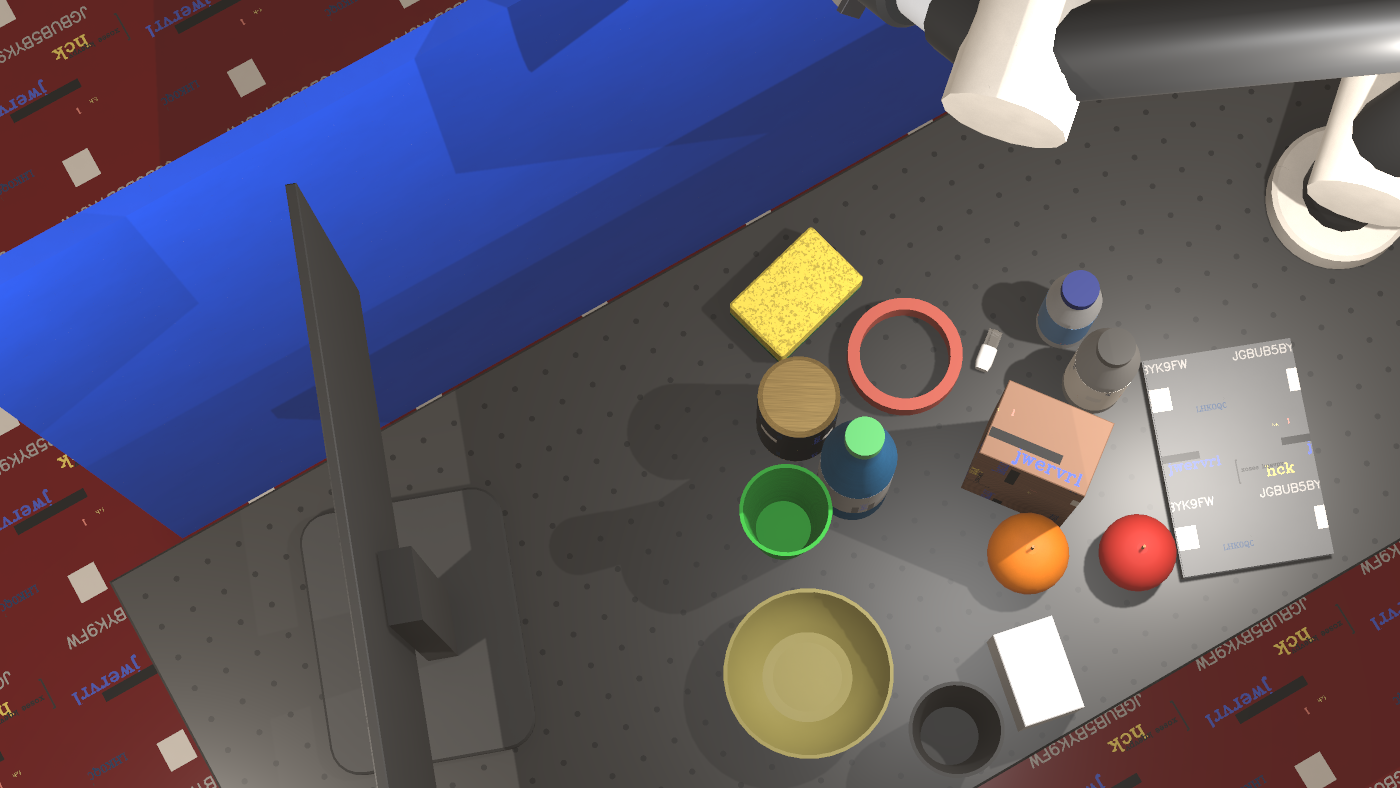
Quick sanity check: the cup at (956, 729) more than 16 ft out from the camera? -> nope
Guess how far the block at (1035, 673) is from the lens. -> 7.3 ft
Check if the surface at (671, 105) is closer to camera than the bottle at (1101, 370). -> nope
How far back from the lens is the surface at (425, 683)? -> 7.5 ft
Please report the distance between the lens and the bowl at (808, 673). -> 7.5 ft
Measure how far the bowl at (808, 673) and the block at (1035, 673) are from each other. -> 0.6 ft
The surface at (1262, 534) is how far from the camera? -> 7.5 ft
